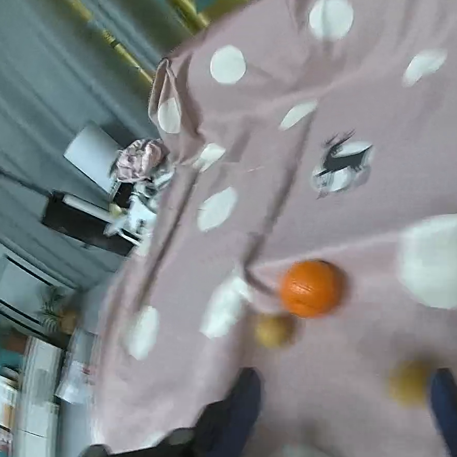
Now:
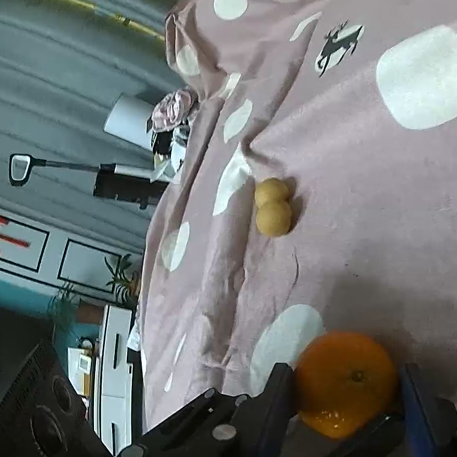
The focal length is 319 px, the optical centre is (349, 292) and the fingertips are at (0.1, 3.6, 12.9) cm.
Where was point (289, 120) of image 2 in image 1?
[294, 260]
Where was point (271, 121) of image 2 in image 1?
[268, 239]
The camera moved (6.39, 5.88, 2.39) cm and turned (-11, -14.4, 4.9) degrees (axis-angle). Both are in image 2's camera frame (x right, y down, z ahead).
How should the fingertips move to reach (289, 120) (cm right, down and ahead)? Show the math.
Match in image 1: (294, 260)
Lens distortion: too large to triangulate
Estimated depth ≈ 21.6 cm
Right of the camera ≈ -4.6 cm
Down from the camera ≈ -13.2 cm
Offset = (right, down, depth) - fingertips = (-4.6, -13.2, 21.6) - (0.1, 3.6, 12.9) = (-4.7, -16.8, 8.7) cm
Between the fingers? no
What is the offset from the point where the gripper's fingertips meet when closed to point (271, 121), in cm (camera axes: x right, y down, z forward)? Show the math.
Match in image 1: (268, 239)
Lens distortion: too large to triangulate
Estimated depth ≈ 26.8 cm
Right of the camera ≈ -7.5 cm
Down from the camera ≈ -16.4 cm
Offset = (right, down, depth) - fingertips = (-7.5, -16.4, 26.8) - (0.1, 3.6, 12.9) = (-7.6, -20.0, 13.9) cm
Between the fingers? no
